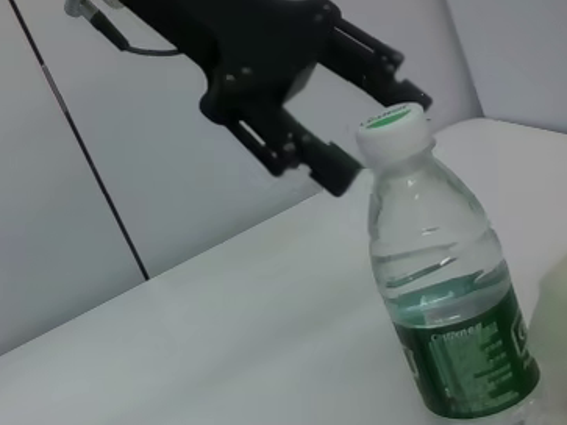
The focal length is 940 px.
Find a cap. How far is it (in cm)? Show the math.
Position in the image: (397, 135)
Edge pixels: (360, 147), (427, 122)
Apparent size = √((427 - 360)² + (147 - 122)²) = 72 px
Actual size ≈ 3.1 cm
Distance = focal length · actual size / apparent size = 940 · 3.1 / 72 = 40.5 cm
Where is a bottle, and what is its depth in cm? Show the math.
Position in the image: (439, 267)
Edge pixels: (387, 303), (505, 263)
Apparent size = √((505 - 387)² + (303 - 263)²) = 125 px
Actual size ≈ 5.7 cm
Distance = focal length · actual size / apparent size = 940 · 5.7 / 125 = 42.9 cm
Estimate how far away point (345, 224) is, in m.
0.805
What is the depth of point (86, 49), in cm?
80.9
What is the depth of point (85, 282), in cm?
87.3
